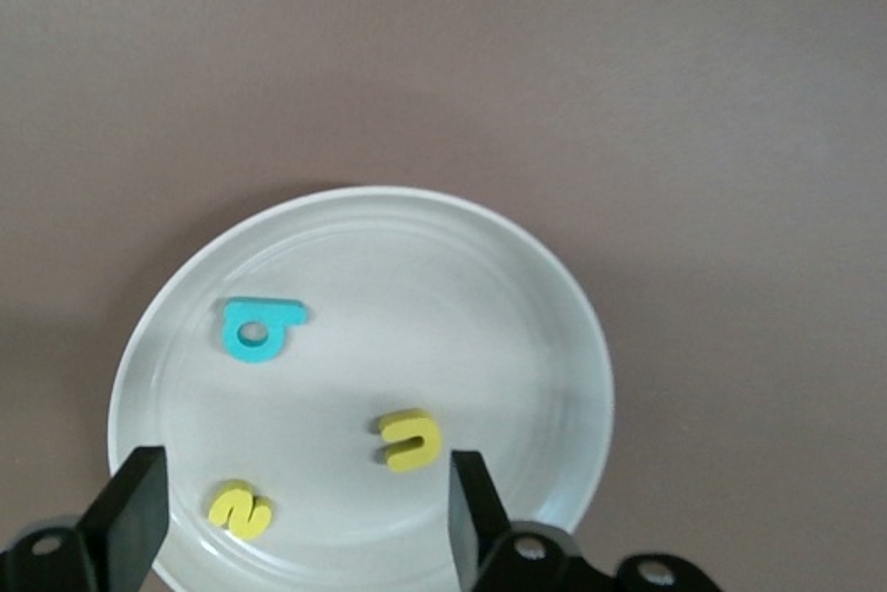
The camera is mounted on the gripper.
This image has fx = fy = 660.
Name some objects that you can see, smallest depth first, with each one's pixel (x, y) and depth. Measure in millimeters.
1. blue foam letter: [272, 317], 255 mm
2. yellow foam letter: [235, 506], 269 mm
3. yellow foam letter: [413, 437], 280 mm

